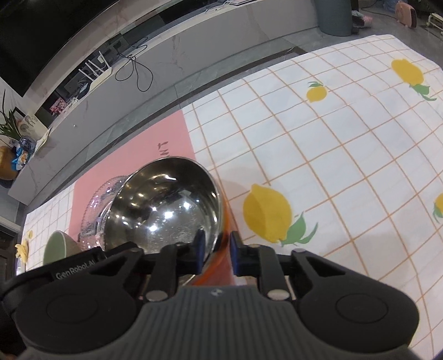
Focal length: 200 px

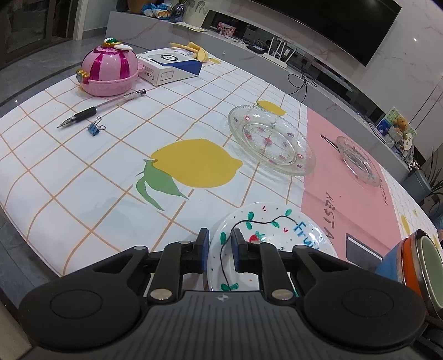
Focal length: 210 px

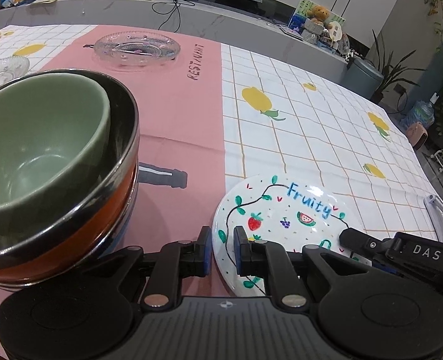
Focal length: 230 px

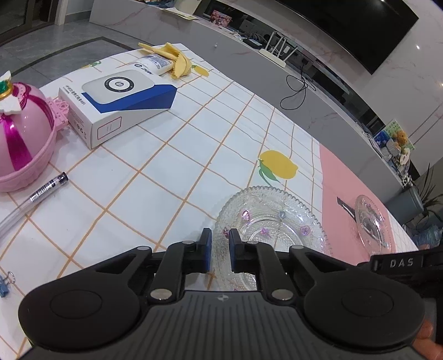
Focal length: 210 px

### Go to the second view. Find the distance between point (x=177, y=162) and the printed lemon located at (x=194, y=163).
1.7 cm.

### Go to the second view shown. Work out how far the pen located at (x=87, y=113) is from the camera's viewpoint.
19.4 cm.

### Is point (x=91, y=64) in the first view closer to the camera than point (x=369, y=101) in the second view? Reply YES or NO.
YES.

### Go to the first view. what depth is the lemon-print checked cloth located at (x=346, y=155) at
19.3 cm.

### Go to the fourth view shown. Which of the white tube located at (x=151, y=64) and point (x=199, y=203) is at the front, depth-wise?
Point (x=199, y=203).

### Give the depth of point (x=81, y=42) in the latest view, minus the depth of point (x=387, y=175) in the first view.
74.1 cm.

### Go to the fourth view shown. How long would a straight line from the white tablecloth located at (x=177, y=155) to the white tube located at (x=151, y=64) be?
14.8 cm.

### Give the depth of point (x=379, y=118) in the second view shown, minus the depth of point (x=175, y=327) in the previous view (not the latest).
128.1 cm.

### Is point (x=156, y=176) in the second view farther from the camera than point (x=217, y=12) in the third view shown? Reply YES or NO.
NO.

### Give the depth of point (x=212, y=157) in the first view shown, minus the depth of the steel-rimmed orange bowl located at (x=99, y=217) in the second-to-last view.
18.3 cm.

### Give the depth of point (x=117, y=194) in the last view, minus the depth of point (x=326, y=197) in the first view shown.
-3.2 cm.

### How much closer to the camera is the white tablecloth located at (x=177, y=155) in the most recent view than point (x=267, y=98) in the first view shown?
6.8 cm.

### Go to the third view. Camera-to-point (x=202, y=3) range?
123.0 cm.

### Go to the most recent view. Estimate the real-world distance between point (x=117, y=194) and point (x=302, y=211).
18.1 cm.

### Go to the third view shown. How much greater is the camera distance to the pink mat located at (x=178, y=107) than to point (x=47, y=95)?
15.9 cm.

